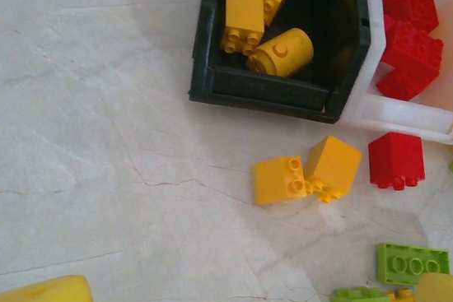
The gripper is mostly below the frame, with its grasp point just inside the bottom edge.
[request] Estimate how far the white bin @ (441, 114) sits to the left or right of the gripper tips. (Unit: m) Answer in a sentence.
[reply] The lateral shift required before the jaws line up with the white bin @ (441, 114) is 0.16 metres to the right.
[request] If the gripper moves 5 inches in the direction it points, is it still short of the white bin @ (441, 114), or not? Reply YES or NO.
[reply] YES.
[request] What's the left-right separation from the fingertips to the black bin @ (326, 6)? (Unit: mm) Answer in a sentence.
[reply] Lining my fingers up with the black bin @ (326, 6) takes a sideways move of 69 millimetres to the right.
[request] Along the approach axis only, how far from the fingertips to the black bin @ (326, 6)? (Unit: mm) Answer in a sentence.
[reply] The forward offset of the black bin @ (326, 6) from the gripper's fingertips along the tool axis is 254 millimetres.
